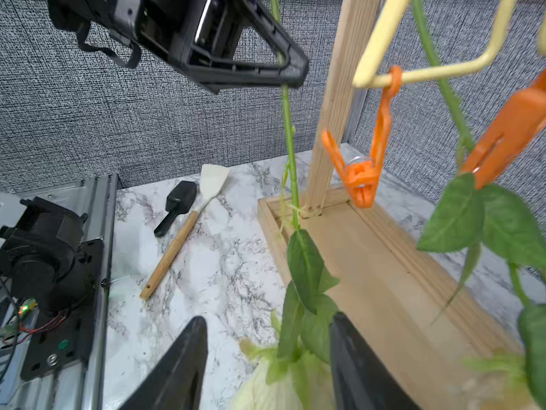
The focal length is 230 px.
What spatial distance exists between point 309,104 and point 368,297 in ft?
1.774

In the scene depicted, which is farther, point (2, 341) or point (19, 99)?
point (19, 99)

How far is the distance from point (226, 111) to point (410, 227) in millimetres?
528

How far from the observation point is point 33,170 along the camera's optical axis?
20.24 inches

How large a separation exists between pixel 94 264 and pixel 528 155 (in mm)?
810

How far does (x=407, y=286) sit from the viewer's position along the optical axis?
0.409 meters

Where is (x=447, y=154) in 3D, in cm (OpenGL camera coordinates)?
(42.8, 11.7, -57.2)

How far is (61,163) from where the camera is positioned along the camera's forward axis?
530 mm

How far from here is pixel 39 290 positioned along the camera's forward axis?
11.34 inches

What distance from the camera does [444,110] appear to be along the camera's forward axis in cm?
55.7

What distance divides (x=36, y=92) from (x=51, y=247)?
0.374 m

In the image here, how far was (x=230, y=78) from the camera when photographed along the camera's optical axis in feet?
0.511

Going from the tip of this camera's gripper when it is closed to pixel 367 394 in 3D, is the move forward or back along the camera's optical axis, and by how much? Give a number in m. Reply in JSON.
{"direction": "back", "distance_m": 0.033}

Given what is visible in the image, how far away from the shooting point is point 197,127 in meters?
0.612

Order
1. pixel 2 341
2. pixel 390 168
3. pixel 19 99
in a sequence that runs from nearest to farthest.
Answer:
1. pixel 2 341
2. pixel 19 99
3. pixel 390 168

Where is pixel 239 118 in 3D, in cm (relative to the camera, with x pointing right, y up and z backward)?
(-9.8, 23.0, -64.3)

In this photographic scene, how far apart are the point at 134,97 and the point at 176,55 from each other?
475mm

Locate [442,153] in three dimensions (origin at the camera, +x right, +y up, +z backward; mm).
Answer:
(422, 119, -581)

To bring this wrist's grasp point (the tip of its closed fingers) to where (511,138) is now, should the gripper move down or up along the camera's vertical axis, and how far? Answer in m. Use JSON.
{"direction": "up", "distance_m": 0.079}

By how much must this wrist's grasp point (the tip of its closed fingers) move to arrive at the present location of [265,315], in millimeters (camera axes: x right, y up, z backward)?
(-10, -111, -264)

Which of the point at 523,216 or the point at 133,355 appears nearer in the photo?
the point at 523,216

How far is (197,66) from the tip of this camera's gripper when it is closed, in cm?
15.1

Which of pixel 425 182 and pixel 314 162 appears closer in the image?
pixel 314 162

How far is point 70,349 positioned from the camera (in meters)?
0.300

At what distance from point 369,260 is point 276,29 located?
1.323 ft

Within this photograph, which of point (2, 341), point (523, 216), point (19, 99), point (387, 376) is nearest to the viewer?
point (387, 376)

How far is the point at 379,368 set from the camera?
67mm
